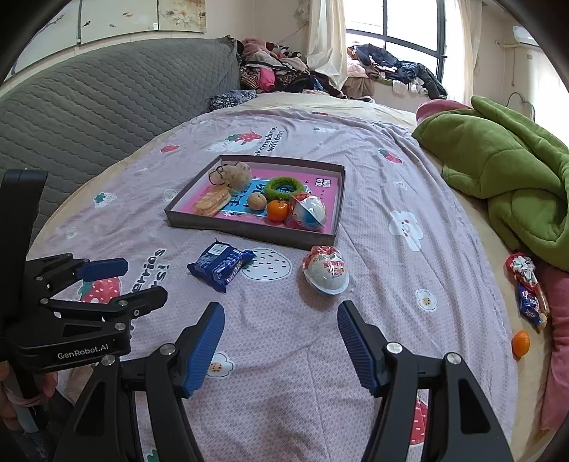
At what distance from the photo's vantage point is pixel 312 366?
0.198 metres

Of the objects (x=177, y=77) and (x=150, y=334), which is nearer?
(x=150, y=334)

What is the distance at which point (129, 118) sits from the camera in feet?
2.135

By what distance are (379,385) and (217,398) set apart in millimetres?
179

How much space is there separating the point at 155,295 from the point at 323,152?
0.536m

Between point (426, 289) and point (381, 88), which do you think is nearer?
point (426, 289)

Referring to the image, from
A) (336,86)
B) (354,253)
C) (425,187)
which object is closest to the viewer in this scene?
(354,253)

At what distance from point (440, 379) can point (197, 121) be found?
43.64 inches

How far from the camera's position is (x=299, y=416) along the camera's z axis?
16.3 cm

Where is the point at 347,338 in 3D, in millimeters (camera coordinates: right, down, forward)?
(34, 47, 104)

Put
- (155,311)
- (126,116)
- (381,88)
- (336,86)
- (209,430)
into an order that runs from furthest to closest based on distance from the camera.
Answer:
1. (381,88)
2. (336,86)
3. (126,116)
4. (155,311)
5. (209,430)

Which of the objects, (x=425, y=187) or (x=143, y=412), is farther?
(x=425, y=187)

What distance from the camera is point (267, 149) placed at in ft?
1.846

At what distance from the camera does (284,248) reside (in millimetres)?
318

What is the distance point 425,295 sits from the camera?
0.794ft

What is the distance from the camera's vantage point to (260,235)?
12.90 inches

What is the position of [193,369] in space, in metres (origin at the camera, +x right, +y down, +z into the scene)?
(-0.036, 0.048, 0.073)

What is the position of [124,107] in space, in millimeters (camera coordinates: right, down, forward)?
(-682, -608, 603)

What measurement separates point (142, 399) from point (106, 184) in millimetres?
637

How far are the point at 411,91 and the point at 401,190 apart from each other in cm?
257.5

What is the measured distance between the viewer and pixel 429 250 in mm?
298

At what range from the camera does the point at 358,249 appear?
0.311 m

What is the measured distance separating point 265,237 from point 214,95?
1380 millimetres
